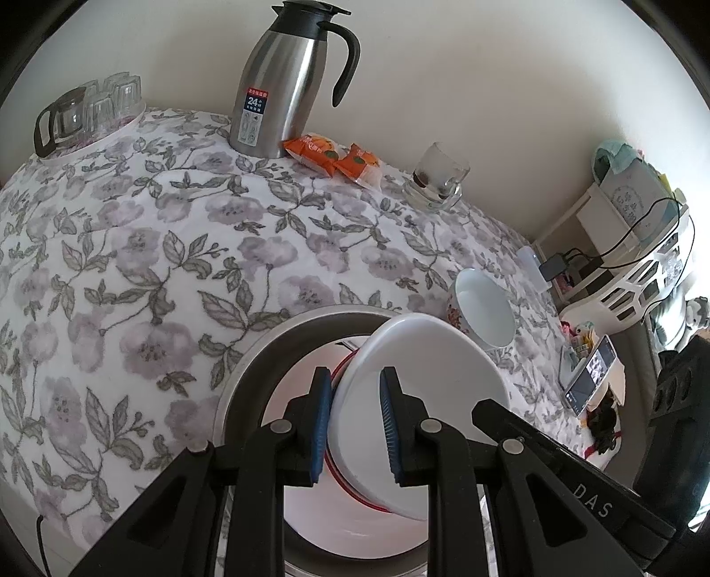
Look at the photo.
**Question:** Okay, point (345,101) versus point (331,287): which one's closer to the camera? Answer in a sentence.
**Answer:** It's point (331,287).

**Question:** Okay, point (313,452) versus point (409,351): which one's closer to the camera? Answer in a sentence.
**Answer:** It's point (313,452).

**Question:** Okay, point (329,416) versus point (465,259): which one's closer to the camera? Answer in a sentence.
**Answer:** It's point (329,416).

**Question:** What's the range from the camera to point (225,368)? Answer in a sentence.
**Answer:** I'd estimate 21.8cm.

